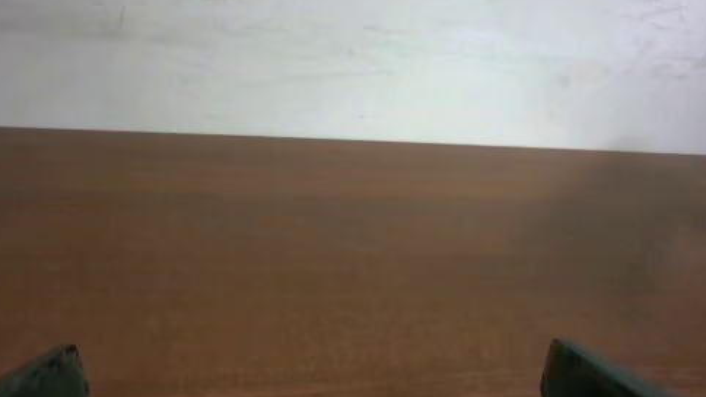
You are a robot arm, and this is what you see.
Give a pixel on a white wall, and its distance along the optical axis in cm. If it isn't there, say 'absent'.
(317, 24), 57 cm
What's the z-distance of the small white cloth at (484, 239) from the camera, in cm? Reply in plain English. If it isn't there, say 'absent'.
absent
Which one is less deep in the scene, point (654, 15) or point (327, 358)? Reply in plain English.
Point (327, 358) is closer to the camera.
